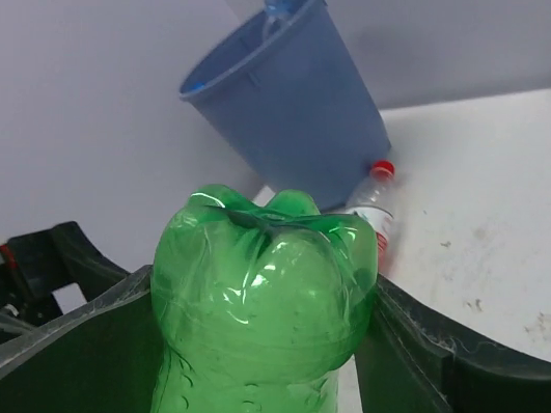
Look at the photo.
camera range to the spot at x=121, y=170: 78.5 centimetres
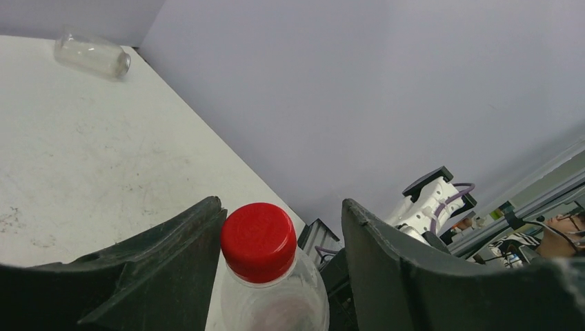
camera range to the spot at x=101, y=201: 46.6 centimetres
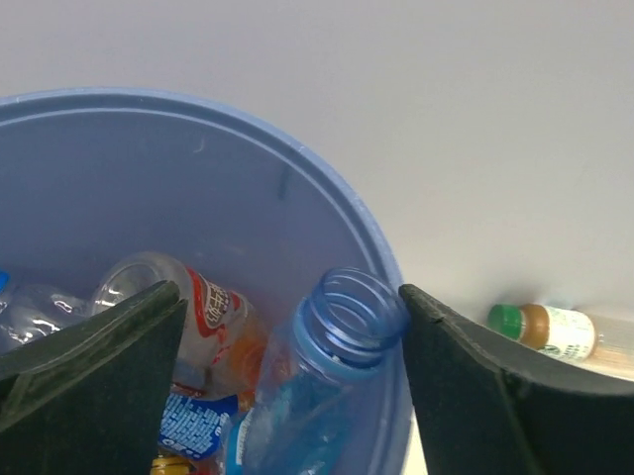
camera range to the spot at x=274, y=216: 22.6 centimetres
